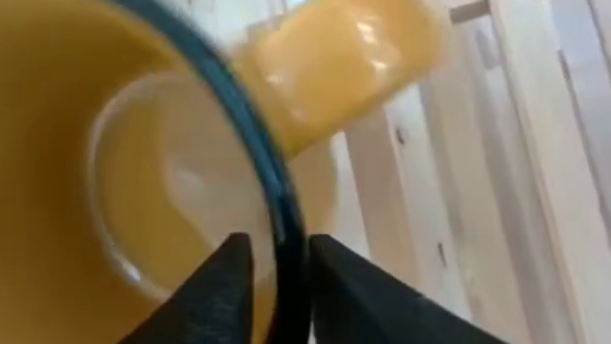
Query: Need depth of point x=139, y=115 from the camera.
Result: About 15.3 cm.
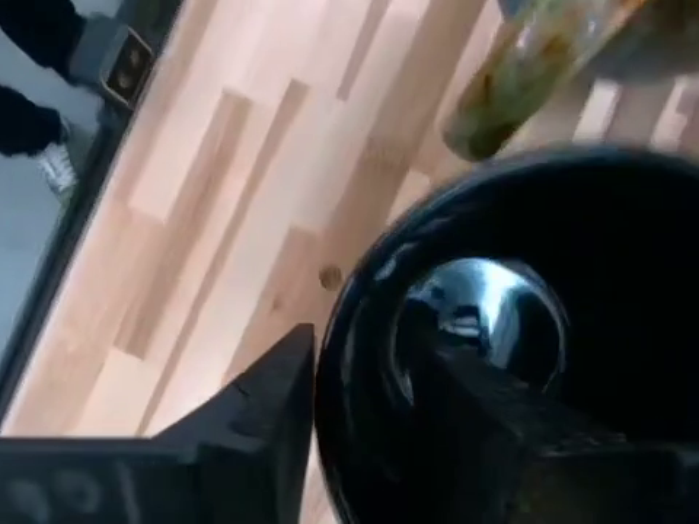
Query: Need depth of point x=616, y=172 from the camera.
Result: About 10.2 cm.
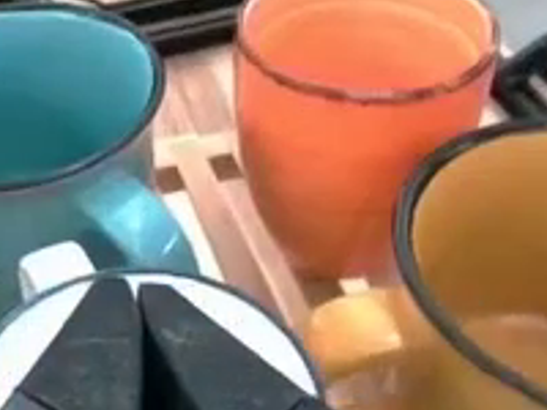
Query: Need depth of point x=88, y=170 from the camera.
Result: About 27.5 cm.
